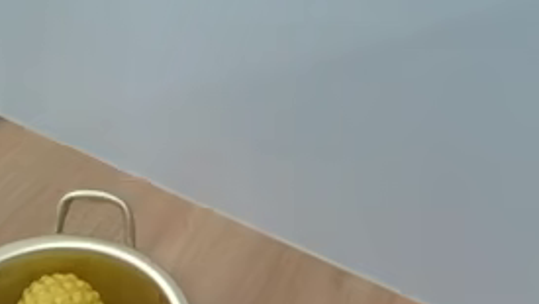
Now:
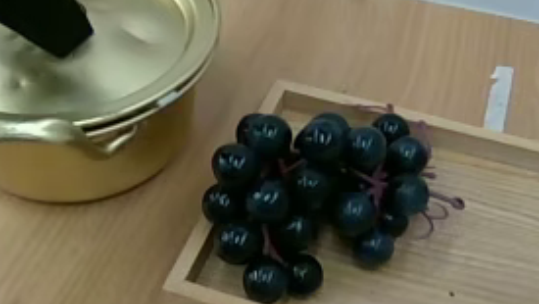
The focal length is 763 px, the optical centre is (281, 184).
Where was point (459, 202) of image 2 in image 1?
out of view
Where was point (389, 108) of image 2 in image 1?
out of view
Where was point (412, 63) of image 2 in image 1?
out of view
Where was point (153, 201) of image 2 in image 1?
out of view
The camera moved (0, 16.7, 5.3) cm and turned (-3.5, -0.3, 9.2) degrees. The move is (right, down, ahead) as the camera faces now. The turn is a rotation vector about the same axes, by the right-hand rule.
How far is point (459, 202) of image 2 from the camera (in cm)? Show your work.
Match in image 1: out of view, so can't triangulate
Depth by eye ≈ 39.0 cm
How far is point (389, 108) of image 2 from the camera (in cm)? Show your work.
Match in image 1: out of view, so can't triangulate
Depth by eye ≈ 43.3 cm
